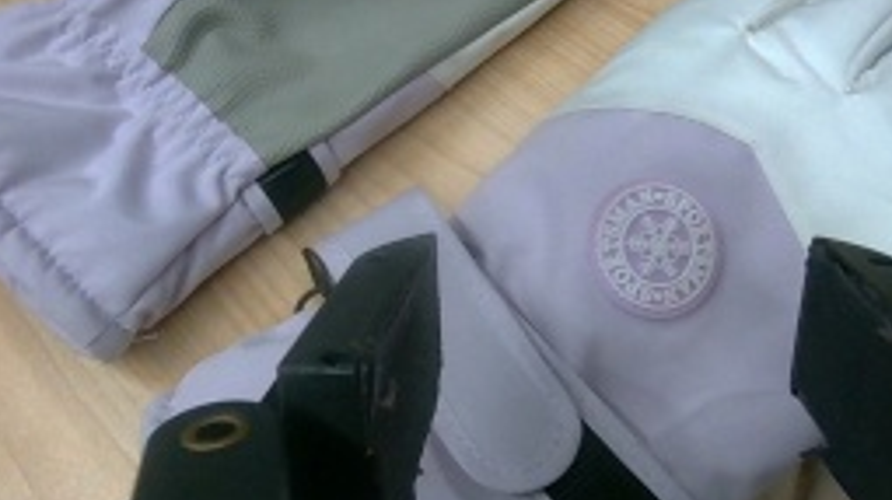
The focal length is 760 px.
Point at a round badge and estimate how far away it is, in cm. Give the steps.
Position in the image: (655, 250)
Endpoints: (657, 183), (657, 316)
Size in pixels = 316 - 183 = 133 px
True size ~ 2.9 cm
Distance from the camera = focal length * true size / size in pixels = 760 * 2.9 / 133 = 16.6 cm
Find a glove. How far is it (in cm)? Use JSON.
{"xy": [131, 117], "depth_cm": 19.8}
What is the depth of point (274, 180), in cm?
19.6
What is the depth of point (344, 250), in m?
0.162
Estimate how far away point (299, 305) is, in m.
0.201
